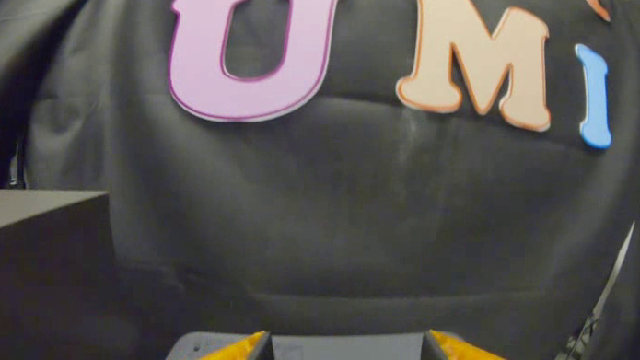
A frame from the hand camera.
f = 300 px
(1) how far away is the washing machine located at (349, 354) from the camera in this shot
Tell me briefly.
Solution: The camera is 27.6 cm from the washing machine located at (349, 354).
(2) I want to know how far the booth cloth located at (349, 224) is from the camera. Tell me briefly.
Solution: 46.1 cm from the camera.
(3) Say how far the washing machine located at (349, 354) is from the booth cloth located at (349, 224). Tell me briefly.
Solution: approx 23.2 cm
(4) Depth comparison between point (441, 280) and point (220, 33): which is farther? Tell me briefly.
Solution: It would be point (441, 280).
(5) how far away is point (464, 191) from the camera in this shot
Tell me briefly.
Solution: I'd say 46.2 cm.
